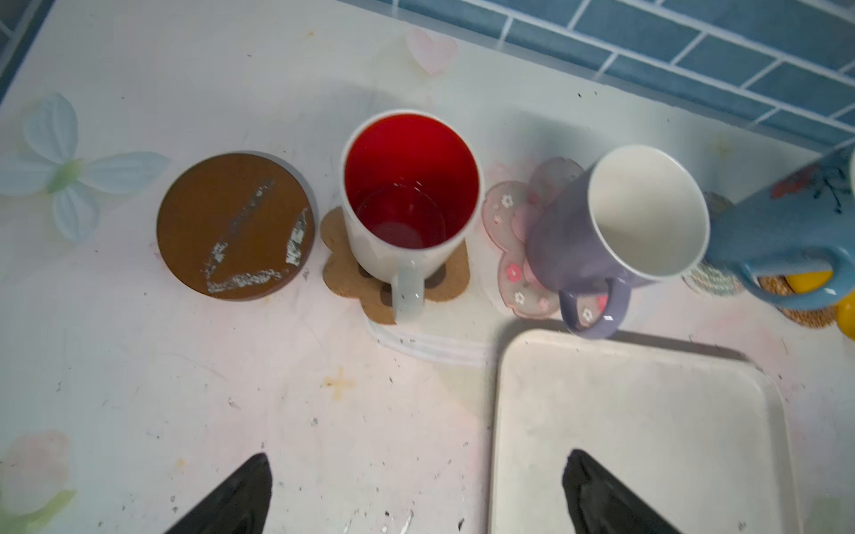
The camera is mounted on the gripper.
Distance from the fingertips to the round brown wooden disc coaster at [236, 217]: 214 millimetres.
The brown paw coaster at [348, 281] is positioned to the gripper's left.
